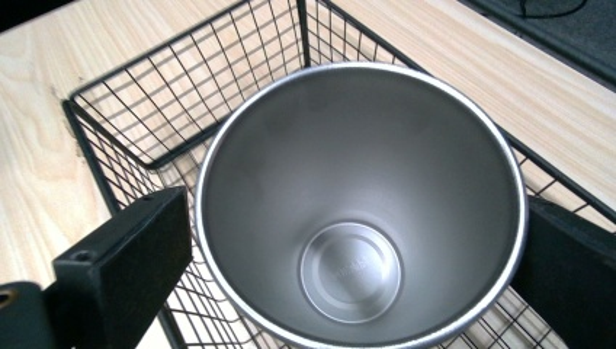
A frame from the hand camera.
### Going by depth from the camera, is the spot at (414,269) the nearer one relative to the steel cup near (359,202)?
Yes.

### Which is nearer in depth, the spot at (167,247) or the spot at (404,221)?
The spot at (167,247).

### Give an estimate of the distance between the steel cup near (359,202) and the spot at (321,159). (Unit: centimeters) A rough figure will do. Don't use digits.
Three centimetres.

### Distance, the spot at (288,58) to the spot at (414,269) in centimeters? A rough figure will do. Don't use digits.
Twenty-one centimetres.

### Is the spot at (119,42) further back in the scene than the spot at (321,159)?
Yes.

